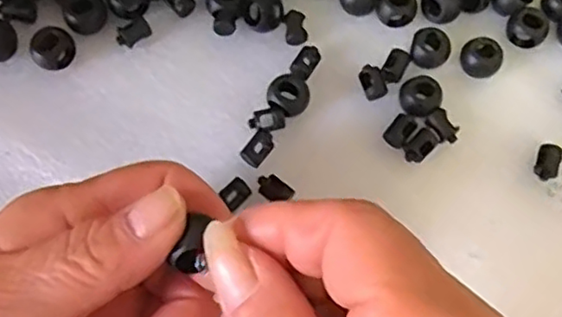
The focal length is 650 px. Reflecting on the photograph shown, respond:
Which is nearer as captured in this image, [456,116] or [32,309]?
[32,309]

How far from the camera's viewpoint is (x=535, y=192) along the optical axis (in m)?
0.265

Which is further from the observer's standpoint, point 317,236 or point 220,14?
point 220,14

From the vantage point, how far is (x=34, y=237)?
0.184m

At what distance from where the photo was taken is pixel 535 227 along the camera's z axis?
0.260 m

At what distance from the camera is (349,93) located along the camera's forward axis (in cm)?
27.5

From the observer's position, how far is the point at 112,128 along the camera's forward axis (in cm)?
27.0

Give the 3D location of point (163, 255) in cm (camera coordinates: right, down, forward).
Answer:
(-3.3, 2.7, 18.4)

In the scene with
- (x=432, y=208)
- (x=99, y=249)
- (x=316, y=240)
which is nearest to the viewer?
(x=316, y=240)

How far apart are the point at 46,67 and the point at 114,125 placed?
37 millimetres

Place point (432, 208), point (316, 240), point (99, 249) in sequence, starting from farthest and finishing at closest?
1. point (432, 208)
2. point (99, 249)
3. point (316, 240)

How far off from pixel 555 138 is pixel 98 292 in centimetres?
19.6

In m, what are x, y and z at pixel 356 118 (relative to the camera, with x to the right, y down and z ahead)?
(0.032, -0.017, 0.270)

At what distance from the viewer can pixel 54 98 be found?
27.3 cm

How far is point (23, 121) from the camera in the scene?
27.0 centimetres

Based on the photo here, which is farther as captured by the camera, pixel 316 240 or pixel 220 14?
pixel 220 14

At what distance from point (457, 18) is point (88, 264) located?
0.629 feet

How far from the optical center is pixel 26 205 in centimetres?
19.4

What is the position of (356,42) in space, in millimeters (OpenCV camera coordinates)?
(33, -50, 283)

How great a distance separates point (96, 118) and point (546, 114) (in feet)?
0.624

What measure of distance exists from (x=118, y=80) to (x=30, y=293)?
0.124 meters

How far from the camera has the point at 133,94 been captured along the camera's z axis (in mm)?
275
